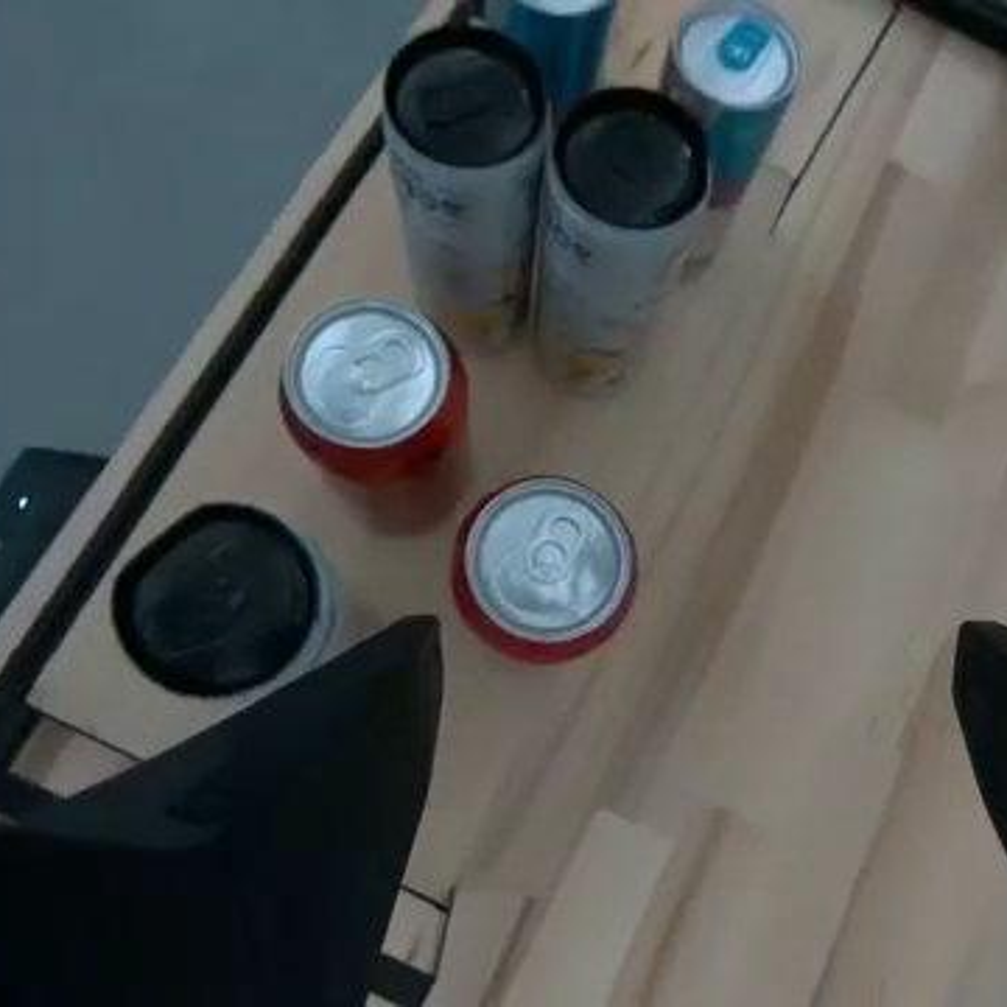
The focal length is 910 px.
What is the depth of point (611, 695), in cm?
45.9
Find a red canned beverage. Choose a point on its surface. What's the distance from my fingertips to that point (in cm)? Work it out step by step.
Where the fingertips would meet: at (724, 671), depth ≈ 11.0 cm
Red canned beverage: at (544, 544), depth ≈ 30.2 cm
Forward = object depth - fingertip depth = 30.2 - 11.0 = 19.2 cm
Right of the fingertips ≈ -4.2 cm
Down from the fingertips ≈ -0.9 cm
Distance = √(forward² + right² + down²) = √(19.2² + (-4.2)² + (-0.9)²) = 19.7 cm
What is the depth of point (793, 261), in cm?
53.5
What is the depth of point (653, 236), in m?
0.30
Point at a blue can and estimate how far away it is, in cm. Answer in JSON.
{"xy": [563, 51], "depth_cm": 35.7}
